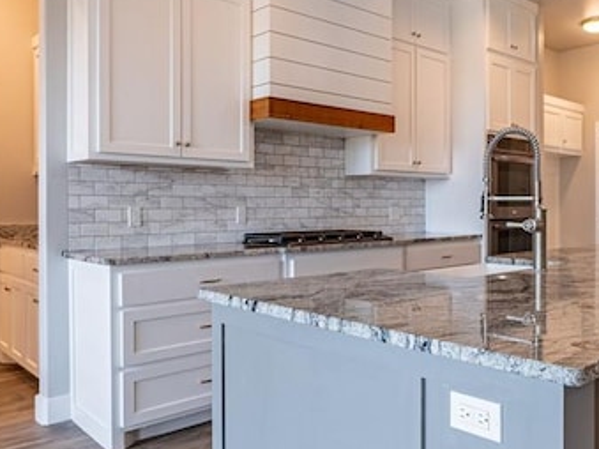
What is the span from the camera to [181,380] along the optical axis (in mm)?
3000

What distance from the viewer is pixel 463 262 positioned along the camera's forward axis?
14.3 ft

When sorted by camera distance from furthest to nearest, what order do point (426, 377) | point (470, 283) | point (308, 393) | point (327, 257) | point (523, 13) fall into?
1. point (523, 13)
2. point (327, 257)
3. point (470, 283)
4. point (308, 393)
5. point (426, 377)

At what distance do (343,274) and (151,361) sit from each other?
1.35m

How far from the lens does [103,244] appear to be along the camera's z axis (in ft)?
10.8

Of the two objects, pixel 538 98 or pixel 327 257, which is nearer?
pixel 327 257

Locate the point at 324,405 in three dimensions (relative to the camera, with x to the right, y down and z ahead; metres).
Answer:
(0.06, 0.41, 1.37)

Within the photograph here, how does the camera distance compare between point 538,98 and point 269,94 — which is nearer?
point 269,94

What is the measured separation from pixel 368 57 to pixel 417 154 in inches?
36.2

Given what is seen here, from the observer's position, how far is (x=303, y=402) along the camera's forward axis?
1.43m

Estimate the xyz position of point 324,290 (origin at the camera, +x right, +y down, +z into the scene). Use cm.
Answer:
(7, 18, 160)

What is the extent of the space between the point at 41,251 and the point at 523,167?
11.6ft

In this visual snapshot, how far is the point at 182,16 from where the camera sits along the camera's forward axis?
128 inches

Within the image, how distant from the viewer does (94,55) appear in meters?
2.99

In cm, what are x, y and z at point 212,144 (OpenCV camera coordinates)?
(-46, -44, 336)

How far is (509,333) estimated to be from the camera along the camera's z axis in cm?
106

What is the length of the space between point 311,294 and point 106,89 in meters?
1.93

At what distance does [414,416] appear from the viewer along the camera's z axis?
1147 millimetres

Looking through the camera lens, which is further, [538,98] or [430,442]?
[538,98]

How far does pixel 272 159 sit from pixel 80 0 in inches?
56.5

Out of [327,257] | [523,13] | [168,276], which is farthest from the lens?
[523,13]

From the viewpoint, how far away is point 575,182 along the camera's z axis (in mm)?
6232

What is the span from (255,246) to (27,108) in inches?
98.1
